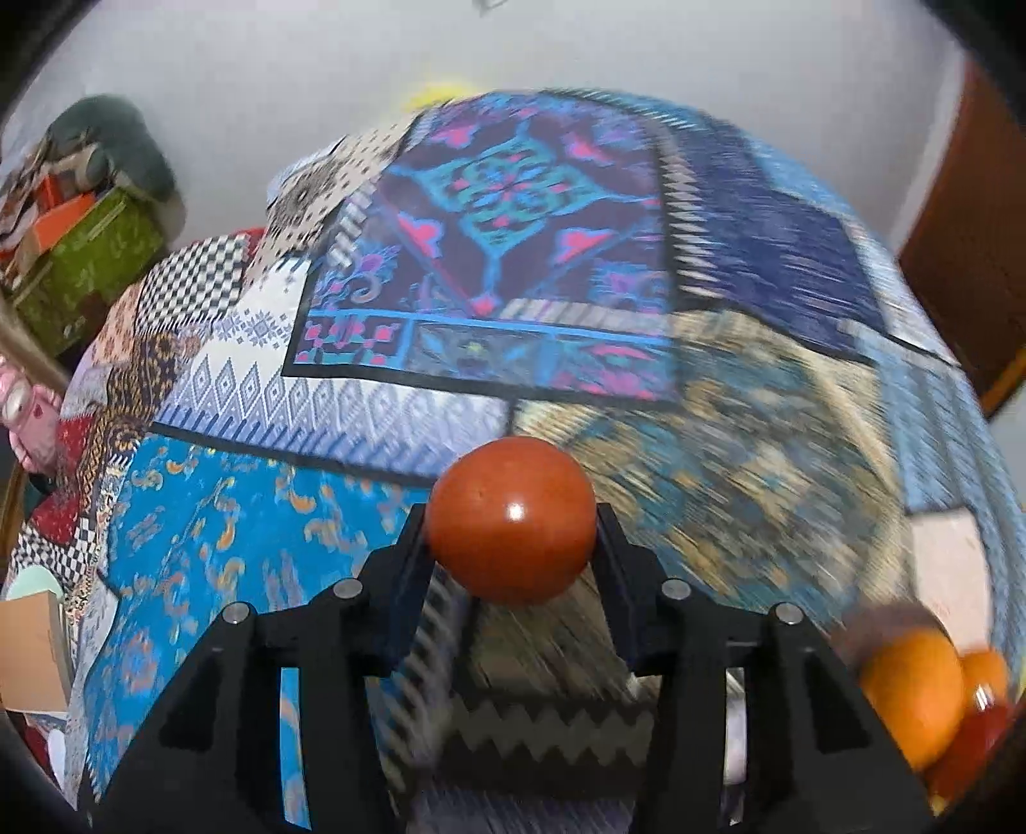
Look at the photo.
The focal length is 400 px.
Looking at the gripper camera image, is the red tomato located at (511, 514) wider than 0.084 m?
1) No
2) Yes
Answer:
1) No
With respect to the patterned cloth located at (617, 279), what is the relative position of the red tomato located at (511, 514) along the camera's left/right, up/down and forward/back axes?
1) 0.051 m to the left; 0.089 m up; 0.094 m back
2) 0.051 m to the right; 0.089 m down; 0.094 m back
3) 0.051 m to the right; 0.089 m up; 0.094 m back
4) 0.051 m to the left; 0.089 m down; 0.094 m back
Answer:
4) 0.051 m to the left; 0.089 m down; 0.094 m back
